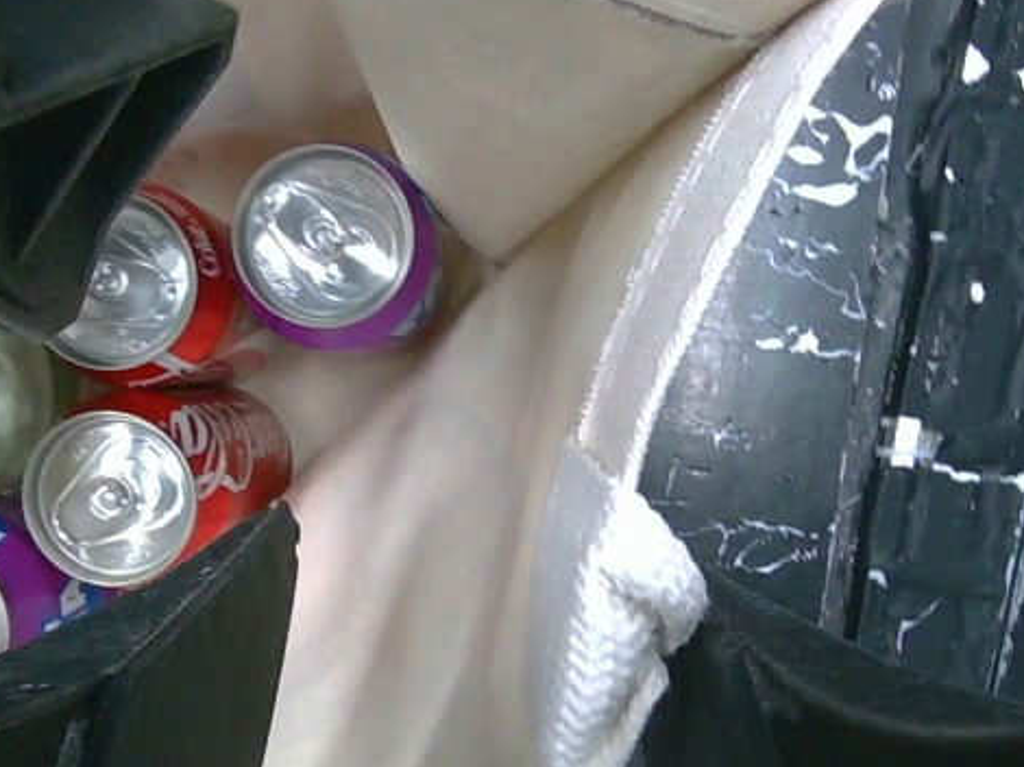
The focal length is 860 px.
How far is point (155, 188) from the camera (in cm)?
26.2
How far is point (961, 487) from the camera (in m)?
0.366
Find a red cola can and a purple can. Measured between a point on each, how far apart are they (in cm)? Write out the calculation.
Red cola can: pixel (151, 471), depth ≈ 25.9 cm
Purple can: pixel (338, 236), depth ≈ 25.3 cm
Offset across the image ≈ 9.1 cm
Depth offset = 25.9 − 25.3 = 0.6 cm
Straight-line distance = √(offset across the image² + depth offset²) = √(9.1² + 0.6²) = 9.1 cm
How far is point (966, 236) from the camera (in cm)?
36.0
